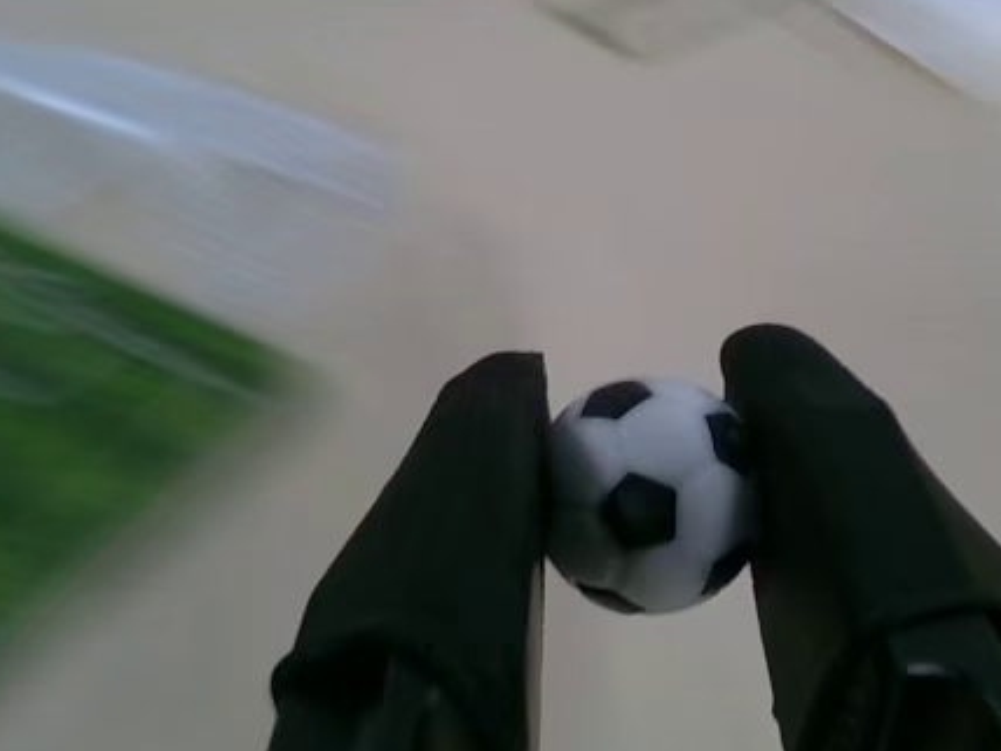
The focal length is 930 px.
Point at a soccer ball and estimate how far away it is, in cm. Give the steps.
Location: (653, 494)
Edges: (651, 380), (651, 609)
Size in pixels = 609 - 380 = 229 px
Real size: about 2.0 cm
Depth = focal length * real size / size in pixels = 930 * 2.0 / 229 = 8.1 cm
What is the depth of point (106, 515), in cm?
20.1
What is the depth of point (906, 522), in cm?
6.5
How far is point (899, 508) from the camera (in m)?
0.066
